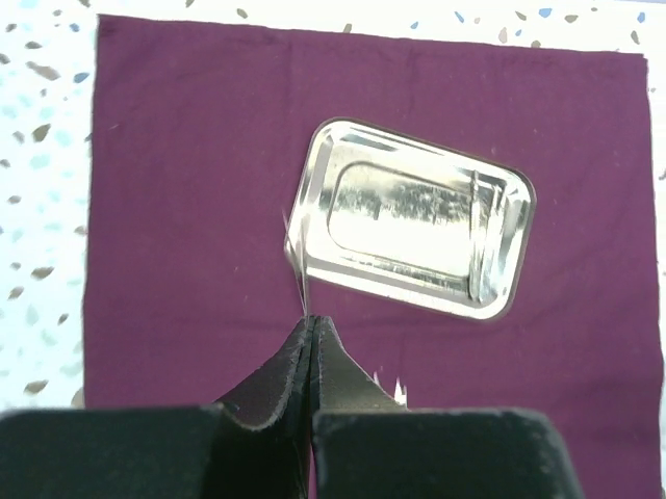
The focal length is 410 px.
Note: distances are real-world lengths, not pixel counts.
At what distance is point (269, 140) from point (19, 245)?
256mm

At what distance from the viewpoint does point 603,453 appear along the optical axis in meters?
0.448

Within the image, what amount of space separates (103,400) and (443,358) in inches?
13.33

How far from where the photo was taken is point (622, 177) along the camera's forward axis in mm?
462

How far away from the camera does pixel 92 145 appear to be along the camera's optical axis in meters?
0.388

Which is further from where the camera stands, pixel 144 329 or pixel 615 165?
pixel 615 165

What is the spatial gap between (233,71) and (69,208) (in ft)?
0.683

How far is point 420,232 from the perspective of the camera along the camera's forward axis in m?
0.428

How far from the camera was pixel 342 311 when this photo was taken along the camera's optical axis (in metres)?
0.414

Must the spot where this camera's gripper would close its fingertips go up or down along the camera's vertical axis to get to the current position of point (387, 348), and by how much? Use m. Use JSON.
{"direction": "down", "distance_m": 0.075}

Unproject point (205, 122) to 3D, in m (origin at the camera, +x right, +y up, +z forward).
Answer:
(-0.134, 0.130, 0.402)

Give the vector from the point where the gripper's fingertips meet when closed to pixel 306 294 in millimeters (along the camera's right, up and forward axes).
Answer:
(-25, -17, 258)

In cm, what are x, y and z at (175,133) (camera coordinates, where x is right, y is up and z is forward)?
(-16.2, 11.8, 39.8)

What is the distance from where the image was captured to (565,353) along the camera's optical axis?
1.461 feet

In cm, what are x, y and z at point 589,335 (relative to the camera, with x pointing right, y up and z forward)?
(28.0, -9.2, 45.0)

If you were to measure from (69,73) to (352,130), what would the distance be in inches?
11.03

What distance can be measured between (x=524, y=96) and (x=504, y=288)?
21.6 centimetres

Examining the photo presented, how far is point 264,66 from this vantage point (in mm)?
411

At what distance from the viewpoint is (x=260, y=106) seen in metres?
0.409

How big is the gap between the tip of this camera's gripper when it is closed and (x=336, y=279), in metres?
0.264

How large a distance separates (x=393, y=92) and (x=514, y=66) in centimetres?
14.4

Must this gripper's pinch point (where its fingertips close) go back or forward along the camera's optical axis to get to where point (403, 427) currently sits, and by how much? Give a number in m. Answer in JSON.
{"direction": "back", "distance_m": 0.116}

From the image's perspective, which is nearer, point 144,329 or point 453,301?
point 144,329

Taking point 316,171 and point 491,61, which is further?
point 491,61

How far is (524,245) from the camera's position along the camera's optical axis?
1.448 ft
